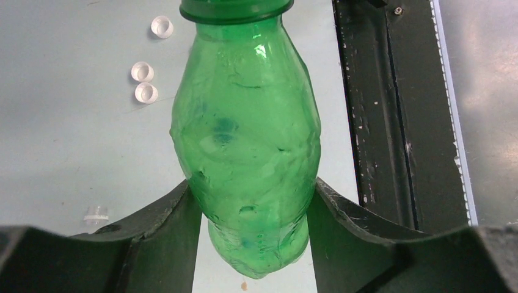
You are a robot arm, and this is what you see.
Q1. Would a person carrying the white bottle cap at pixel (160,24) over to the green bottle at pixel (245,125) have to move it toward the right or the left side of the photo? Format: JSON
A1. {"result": "right"}

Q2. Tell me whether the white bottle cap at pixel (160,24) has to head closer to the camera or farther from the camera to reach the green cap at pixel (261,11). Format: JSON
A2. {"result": "closer"}

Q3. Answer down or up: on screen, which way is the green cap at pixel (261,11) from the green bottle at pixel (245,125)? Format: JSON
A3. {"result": "up"}

